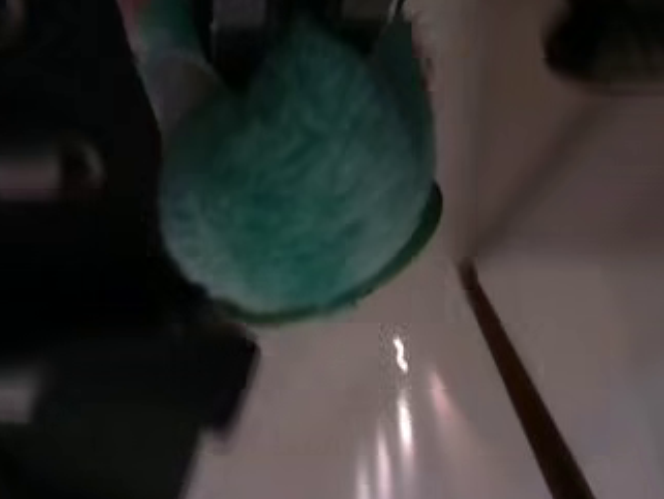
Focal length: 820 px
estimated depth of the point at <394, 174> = 9.7cm
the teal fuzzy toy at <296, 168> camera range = 9.3cm
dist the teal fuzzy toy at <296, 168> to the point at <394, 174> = 1.2cm
